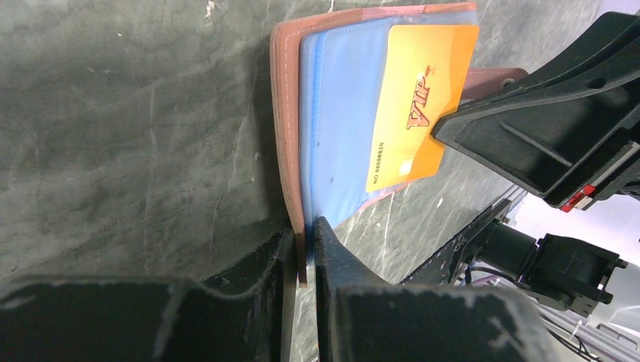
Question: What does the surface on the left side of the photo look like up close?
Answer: It is dark grey with lighter mottling and small pale specks, a bit like worn stone.

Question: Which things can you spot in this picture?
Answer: I can see a brown and blue wallet-like holder, an orange card, black gripper parts, some dark equipment with cables, and a grey surface.

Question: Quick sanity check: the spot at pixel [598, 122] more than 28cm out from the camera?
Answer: Nope

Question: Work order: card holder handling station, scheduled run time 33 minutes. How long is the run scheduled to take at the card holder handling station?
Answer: The run is scheduled to take 33 minutes.

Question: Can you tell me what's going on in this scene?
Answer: Black gripper jaws at the bottom are at the edge of a brown and blue wallet-like holder, while another black gripper reaches in from the right and touches an orange card. The holder is above a mottled grey surface, with dark equipment and cables against a pale background on the right.

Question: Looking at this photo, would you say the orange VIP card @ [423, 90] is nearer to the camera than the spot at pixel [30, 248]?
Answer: Nope

